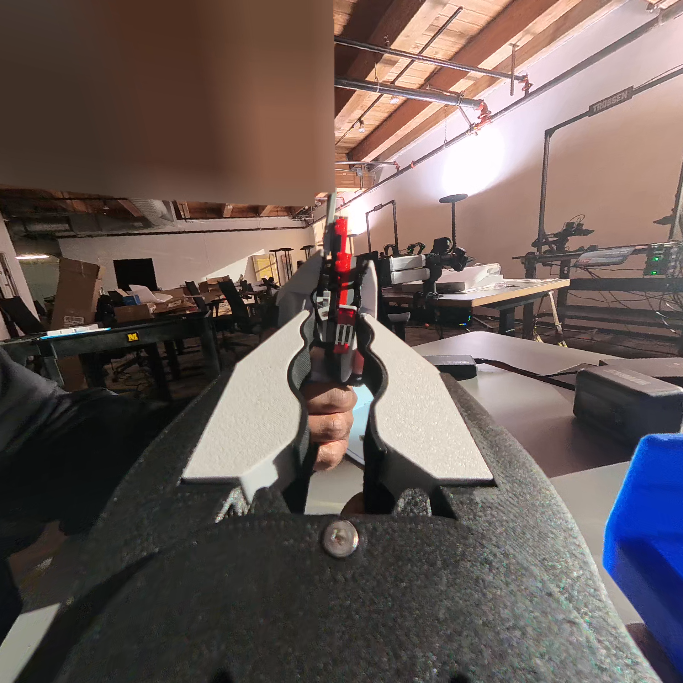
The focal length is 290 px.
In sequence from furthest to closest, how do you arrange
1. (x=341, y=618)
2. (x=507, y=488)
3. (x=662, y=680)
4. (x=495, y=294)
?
1. (x=495, y=294)
2. (x=662, y=680)
3. (x=507, y=488)
4. (x=341, y=618)

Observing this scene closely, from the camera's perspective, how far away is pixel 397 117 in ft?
15.343

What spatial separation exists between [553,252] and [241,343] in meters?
3.903

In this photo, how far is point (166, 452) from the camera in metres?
0.068

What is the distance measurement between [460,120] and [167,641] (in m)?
5.740

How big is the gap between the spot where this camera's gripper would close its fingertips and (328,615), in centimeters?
12.4

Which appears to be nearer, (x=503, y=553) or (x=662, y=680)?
(x=503, y=553)

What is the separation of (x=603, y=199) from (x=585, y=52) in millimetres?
1528

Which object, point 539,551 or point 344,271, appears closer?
point 539,551

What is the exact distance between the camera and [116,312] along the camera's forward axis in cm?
210.5

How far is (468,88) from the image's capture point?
3914 mm

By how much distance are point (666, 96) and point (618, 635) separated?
4.275 m

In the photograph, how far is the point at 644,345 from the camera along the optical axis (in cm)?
270.8

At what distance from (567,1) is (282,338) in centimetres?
451.5

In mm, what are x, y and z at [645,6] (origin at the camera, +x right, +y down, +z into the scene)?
(2703, -2979, 2551)

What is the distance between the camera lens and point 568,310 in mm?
2916

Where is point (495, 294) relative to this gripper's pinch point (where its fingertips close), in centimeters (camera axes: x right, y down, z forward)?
(66.4, -19.0, 108.1)

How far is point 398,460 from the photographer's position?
0.225 feet

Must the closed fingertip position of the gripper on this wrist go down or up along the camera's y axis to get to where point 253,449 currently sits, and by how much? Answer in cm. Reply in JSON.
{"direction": "down", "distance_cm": 4.1}

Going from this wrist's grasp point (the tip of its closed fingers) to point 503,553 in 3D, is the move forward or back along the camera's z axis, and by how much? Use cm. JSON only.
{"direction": "back", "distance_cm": 10.4}

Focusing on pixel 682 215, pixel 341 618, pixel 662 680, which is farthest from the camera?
pixel 682 215

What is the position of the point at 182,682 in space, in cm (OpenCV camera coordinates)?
(-2.0, 4.3, 3.6)

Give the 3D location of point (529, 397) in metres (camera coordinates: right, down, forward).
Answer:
(0.257, 0.076, 0.391)

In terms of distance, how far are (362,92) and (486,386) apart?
4515 mm

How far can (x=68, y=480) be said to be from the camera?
0.254 meters

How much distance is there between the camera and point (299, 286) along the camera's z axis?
0.175 metres

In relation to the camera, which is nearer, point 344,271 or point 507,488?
point 507,488
